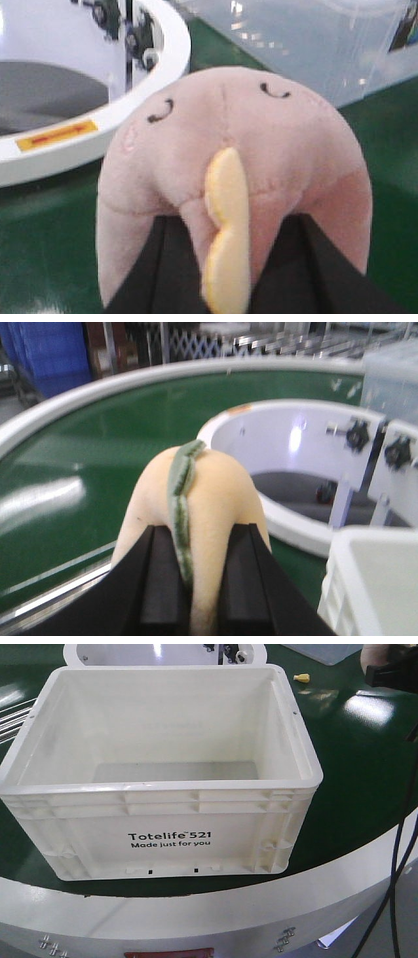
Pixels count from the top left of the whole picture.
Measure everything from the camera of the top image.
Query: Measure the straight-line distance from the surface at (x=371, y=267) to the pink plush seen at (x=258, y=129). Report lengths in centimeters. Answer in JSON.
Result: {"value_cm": 44.5}
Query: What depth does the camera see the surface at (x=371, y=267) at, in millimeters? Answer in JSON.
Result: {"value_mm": 519}
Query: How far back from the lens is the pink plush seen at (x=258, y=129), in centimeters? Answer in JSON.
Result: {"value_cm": 11.5}
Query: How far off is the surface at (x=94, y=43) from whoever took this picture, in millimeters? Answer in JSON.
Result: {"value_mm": 1012}
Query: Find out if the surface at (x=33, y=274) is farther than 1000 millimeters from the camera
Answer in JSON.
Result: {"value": false}
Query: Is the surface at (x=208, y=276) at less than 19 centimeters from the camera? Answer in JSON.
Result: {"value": true}
